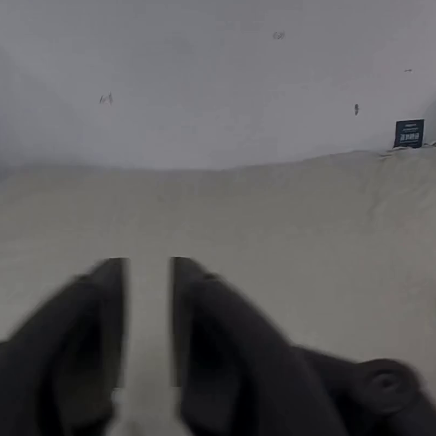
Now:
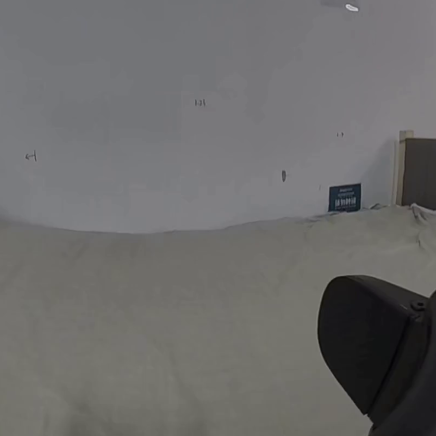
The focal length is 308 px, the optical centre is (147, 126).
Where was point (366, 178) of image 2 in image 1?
[429, 114]
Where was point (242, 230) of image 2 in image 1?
[320, 164]
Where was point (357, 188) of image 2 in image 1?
[420, 124]
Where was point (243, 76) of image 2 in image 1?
[318, 9]
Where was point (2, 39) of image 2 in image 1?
out of view
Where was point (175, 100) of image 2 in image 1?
[253, 33]
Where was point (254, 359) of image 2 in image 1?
[365, 296]
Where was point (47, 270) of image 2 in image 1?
[150, 219]
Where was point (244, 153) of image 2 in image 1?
[320, 87]
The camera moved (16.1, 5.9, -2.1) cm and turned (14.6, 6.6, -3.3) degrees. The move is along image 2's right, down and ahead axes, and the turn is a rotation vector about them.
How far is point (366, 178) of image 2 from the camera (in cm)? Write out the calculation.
Same point in image 1: (429, 114)
Lens distortion: too large to triangulate
Depth by eye ≈ 113.4 cm
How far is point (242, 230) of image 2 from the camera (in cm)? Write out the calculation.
Same point in image 1: (320, 164)
Lens distortion: too large to triangulate
Depth by eye ≈ 101.6 cm
